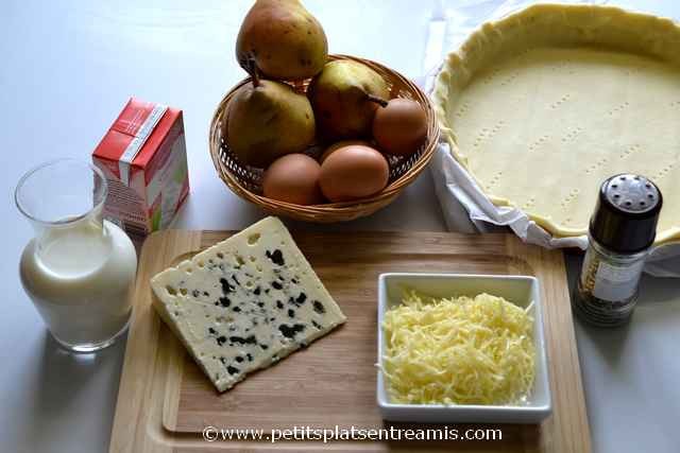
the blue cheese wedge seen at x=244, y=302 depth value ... 1026 millimetres
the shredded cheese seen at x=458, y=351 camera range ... 965 millimetres
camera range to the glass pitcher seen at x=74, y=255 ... 985 millimetres
